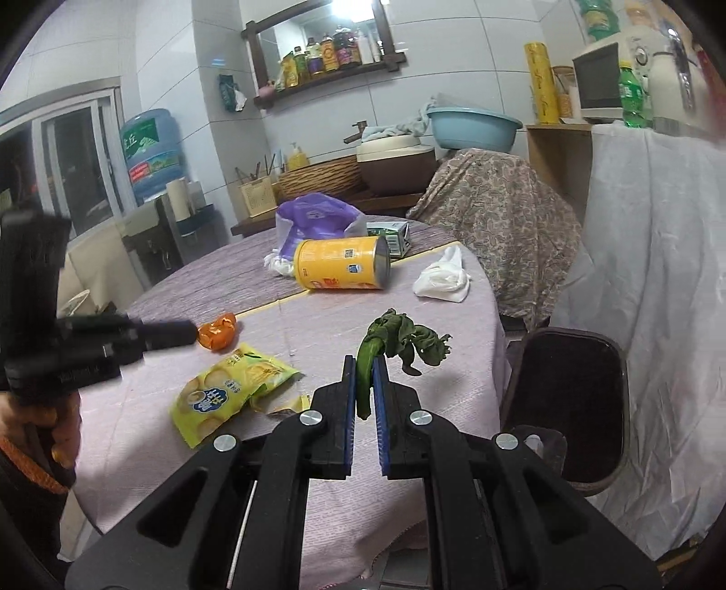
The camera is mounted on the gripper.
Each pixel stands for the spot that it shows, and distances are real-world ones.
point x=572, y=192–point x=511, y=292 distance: 59.8 centimetres
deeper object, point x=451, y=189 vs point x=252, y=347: point x=451, y=189
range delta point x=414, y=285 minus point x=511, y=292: -54.9 centimetres
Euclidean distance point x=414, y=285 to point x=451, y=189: 57.4 centimetres
